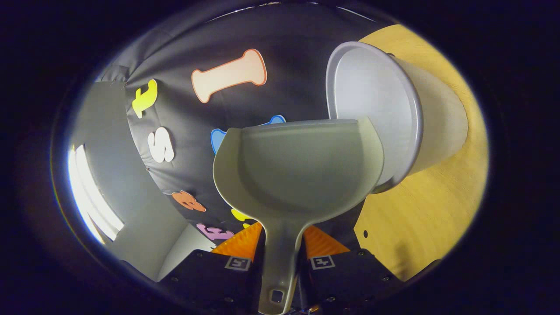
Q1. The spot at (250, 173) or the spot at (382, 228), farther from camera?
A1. spot at (382, 228)

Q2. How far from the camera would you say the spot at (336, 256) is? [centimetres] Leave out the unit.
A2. 7.0

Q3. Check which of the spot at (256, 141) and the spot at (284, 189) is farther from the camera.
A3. spot at (256, 141)

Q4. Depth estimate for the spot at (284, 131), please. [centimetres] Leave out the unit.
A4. 18.2

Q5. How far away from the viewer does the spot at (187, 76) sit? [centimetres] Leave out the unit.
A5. 29.2

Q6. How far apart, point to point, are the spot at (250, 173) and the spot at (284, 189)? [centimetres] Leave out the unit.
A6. 4.9

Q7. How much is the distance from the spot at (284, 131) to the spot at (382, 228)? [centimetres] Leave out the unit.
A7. 51.4

